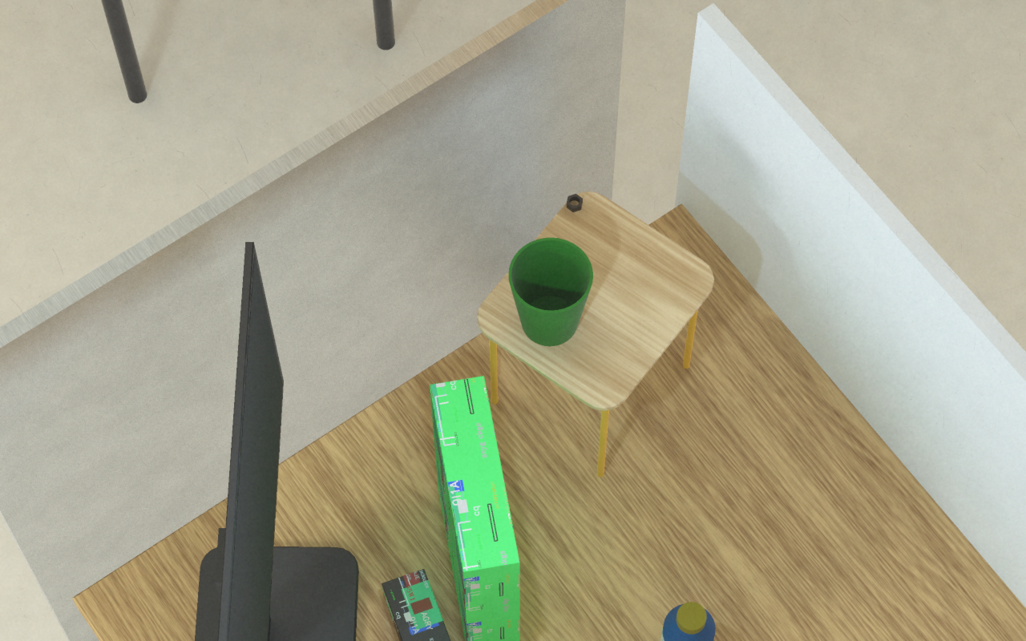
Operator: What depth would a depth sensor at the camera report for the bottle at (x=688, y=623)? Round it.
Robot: ~244 cm
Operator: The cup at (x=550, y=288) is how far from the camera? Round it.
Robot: ~249 cm
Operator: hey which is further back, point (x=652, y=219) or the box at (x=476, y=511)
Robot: point (x=652, y=219)
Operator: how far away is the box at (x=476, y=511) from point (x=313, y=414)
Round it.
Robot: ~71 cm
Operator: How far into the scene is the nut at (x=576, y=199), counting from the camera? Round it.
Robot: ~255 cm
